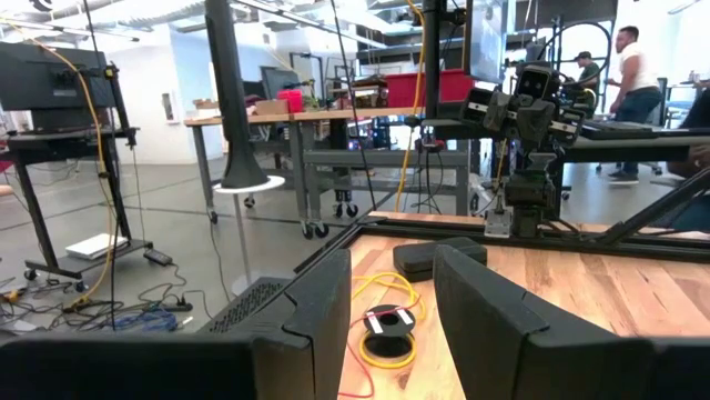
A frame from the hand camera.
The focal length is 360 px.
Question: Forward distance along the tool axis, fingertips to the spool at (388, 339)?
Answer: About 26.1 cm along the axis.

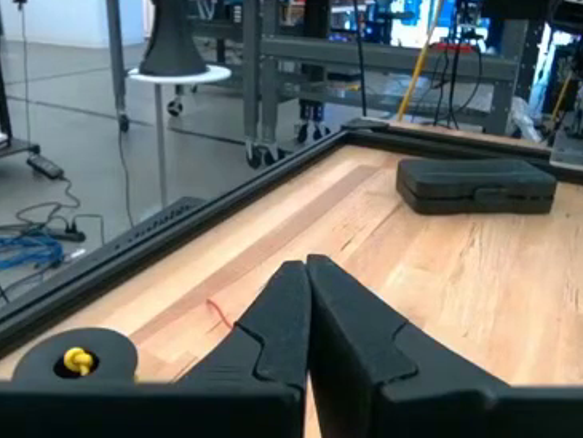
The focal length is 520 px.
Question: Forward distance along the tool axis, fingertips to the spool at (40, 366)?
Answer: About 13.9 cm along the axis.

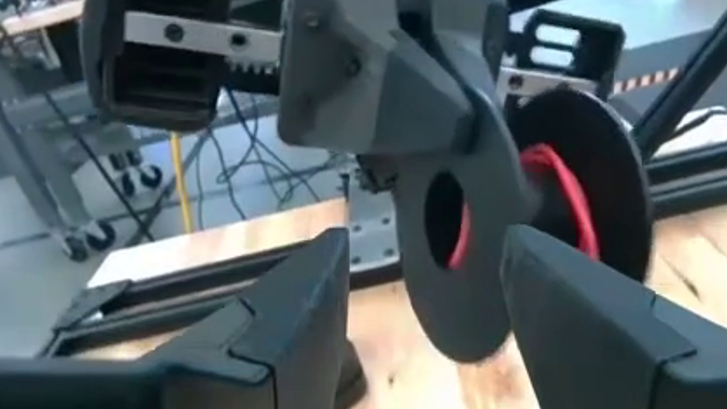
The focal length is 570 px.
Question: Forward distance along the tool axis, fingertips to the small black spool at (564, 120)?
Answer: About 3.9 cm along the axis.

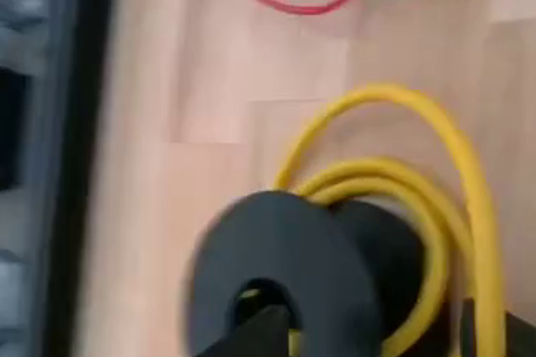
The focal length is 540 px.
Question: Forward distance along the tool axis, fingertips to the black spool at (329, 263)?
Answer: About 1.9 cm along the axis.

